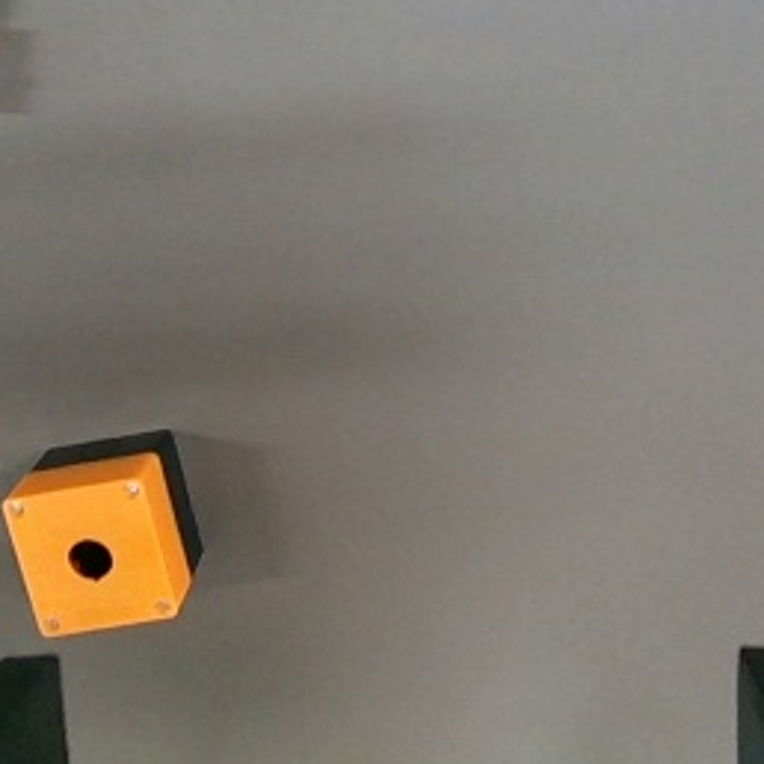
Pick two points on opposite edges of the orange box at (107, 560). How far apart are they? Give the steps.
True size ≈ 9.4 cm
Edge pixels: (88, 445), (118, 627)
Apparent size = √((118 - 88)² + (627 - 445)²) = 184 px
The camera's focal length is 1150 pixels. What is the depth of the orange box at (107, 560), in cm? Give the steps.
Depth = focal length · true size / apparent size = 1150 · 9.4 / 184 = 58.8 cm
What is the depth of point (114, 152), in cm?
58.0
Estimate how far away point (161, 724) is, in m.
0.661
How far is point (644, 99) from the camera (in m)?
0.577
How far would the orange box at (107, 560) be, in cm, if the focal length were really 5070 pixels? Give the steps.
Depth = focal length · true size / apparent size = 5070 · 9.4 / 184 = 259.0 cm
